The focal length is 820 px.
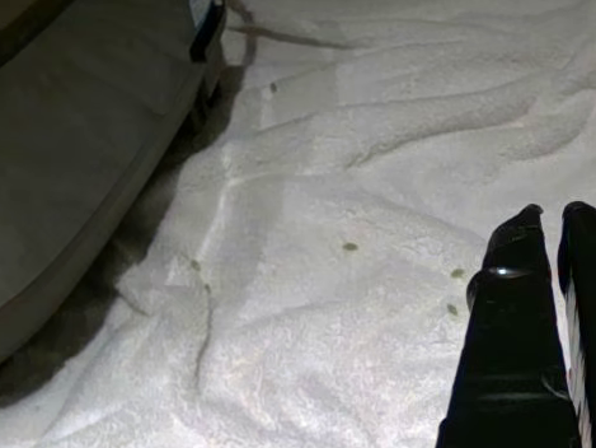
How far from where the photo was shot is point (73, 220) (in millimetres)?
389

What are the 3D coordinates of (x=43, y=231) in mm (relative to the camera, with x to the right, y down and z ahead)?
(-102, 4, 374)

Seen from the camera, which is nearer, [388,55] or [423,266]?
[423,266]

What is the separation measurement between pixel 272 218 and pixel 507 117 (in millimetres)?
170

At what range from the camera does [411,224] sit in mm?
458

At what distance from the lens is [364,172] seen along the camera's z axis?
1.636 ft

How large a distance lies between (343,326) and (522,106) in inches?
8.35

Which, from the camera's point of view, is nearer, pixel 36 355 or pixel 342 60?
pixel 36 355

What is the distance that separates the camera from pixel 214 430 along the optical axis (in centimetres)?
37.5

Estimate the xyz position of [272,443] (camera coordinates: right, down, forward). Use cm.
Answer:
(-1.0, 9.7, 36.6)

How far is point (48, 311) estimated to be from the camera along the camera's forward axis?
397mm

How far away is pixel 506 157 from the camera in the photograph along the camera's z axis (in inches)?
19.60

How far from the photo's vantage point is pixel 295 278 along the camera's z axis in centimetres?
43.8

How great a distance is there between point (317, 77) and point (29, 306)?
0.843 ft

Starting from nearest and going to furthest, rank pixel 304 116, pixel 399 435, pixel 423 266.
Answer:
pixel 399 435 < pixel 423 266 < pixel 304 116

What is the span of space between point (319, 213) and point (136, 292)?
0.10 meters

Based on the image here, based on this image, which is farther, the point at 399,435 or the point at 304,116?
the point at 304,116

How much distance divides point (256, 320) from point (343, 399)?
6.6cm

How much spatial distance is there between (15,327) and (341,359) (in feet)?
0.46

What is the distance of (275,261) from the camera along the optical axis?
448 millimetres

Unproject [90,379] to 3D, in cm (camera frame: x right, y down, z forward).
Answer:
(-9.1, 7.2, 40.0)

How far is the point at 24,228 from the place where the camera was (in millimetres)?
364

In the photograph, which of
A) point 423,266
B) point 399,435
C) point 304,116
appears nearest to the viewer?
point 399,435
